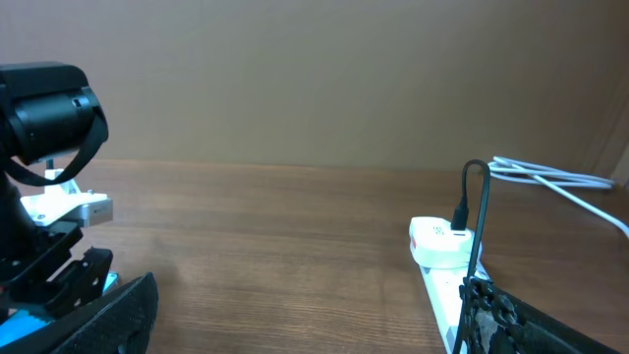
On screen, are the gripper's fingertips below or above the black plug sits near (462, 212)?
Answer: below
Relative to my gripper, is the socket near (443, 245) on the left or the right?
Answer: right
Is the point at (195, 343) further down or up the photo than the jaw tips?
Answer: down
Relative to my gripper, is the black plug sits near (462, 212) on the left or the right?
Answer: right
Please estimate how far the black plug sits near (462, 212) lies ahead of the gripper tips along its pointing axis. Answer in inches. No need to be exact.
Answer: 9 in
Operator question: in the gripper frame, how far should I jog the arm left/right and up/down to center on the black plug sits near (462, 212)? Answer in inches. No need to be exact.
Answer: 6 in right and 4 in down
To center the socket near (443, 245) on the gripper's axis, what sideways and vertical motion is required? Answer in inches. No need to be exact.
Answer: 5 in right and 5 in down
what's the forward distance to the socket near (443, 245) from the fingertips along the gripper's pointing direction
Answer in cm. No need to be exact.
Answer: 20 cm
